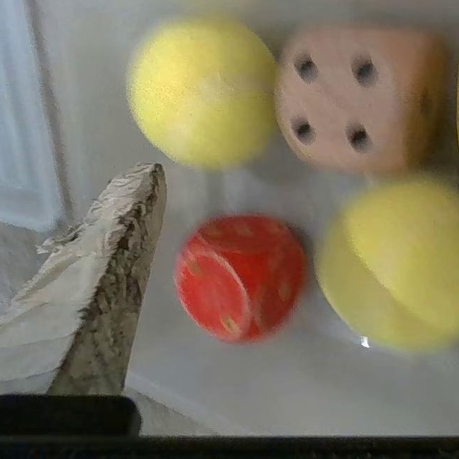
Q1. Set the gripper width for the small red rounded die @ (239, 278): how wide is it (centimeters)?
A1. About 6.4 centimeters.

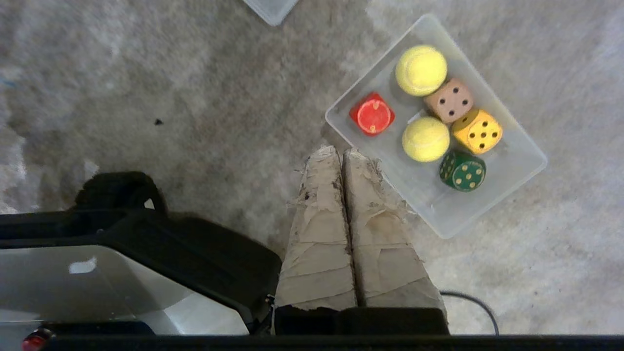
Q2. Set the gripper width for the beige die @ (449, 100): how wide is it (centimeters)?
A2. About 5.1 centimeters.

